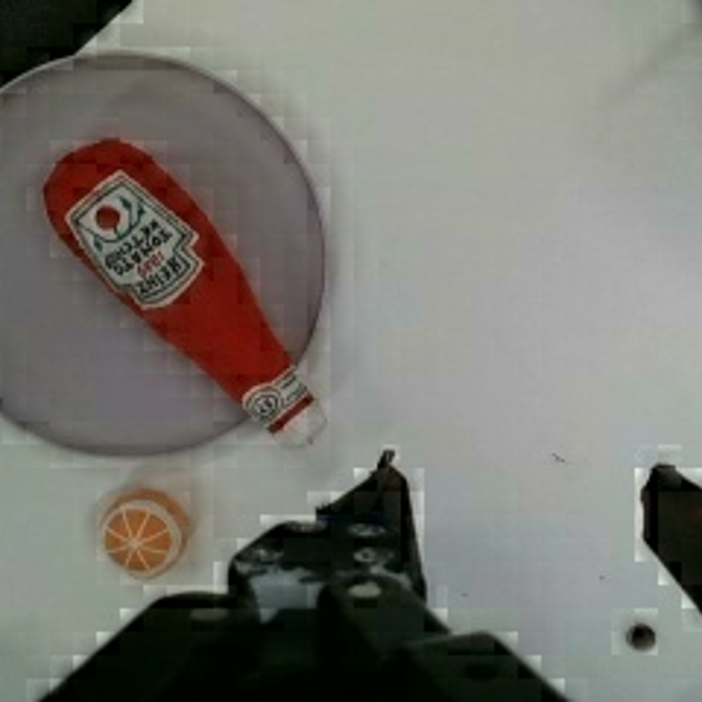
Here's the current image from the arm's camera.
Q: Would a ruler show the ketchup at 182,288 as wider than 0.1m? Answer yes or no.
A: No.
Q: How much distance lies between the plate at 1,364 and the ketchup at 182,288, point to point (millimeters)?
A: 133mm.
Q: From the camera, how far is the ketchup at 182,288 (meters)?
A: 0.508m.
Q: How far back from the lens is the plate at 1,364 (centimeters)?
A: 55.1cm.
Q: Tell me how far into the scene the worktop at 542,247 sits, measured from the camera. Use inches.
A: 21.8in.
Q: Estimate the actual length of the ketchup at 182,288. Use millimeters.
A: 211mm.
